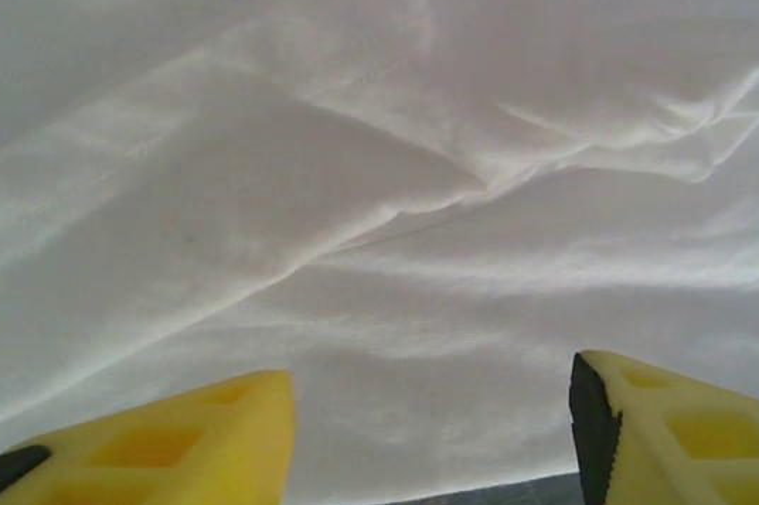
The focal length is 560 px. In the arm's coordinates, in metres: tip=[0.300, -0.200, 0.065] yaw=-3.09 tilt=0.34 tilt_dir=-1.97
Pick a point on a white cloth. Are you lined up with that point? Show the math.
White cloth: pixel (548, 128)
Going straight down, the gripper lands at: (401, 278)
Error right in the picture: about 0.039 m
Error up in the picture: about 0.038 m
Picture right, in the arm's axes = (cos(yaw), sin(yaw)) = (cos(-3.09), sin(-3.09)) = (-0.999, -0.052)
Picture up, in the arm's axes = (-sin(yaw), cos(yaw)) = (0.052, -0.999)
Move = error right * picture right + error up * picture up = 0.039 * (-0.999, -0.052) + 0.038 * (0.052, -0.999) = (-0.037, -0.040) m
Target = tip + move = (0.300, -0.200) + (-0.037, -0.040) = (0.263, -0.240) m
Length of the move = sqrt((-0.037)^2 + (-0.040)^2) = 0.054 m
Lined up (within 0.02 m)? 0.054 >= 0.02, so no
